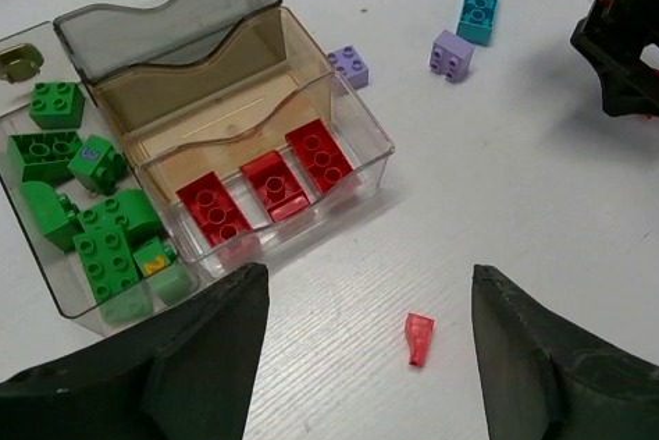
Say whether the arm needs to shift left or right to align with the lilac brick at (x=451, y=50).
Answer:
Right.
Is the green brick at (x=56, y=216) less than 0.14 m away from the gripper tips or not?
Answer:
No
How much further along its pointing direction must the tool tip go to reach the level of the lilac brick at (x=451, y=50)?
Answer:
32.7 cm along the approach axis.
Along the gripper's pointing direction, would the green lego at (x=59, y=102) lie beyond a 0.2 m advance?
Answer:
Yes
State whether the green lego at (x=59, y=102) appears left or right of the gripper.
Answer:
Confirmed: left.
